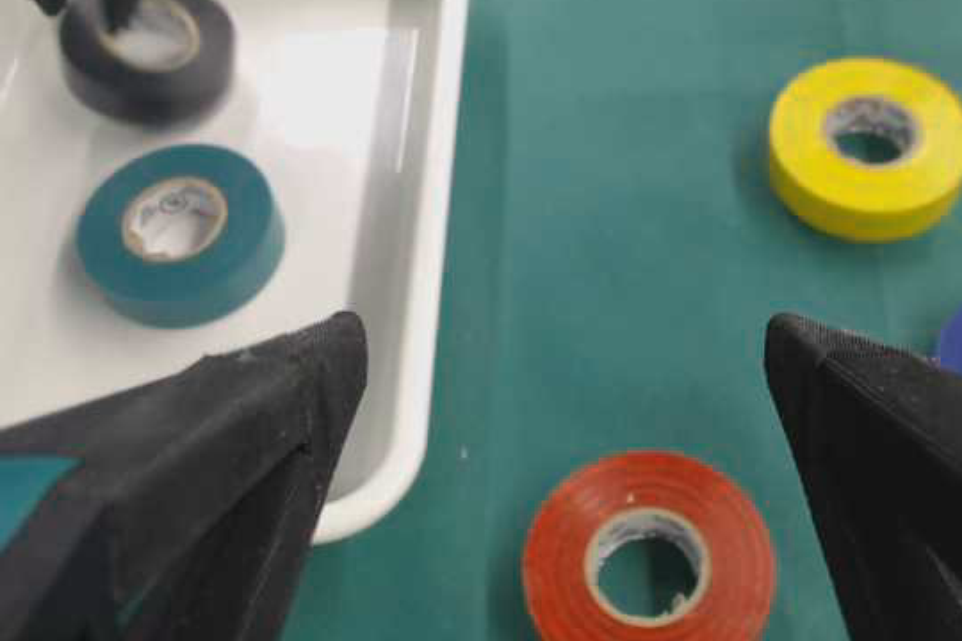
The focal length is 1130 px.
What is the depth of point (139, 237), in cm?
41.5
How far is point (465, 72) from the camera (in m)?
0.476
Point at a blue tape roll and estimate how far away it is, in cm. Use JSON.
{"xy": [196, 194], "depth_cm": 42.5}
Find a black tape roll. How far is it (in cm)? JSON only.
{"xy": [175, 88], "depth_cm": 45.1}
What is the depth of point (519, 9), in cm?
49.4
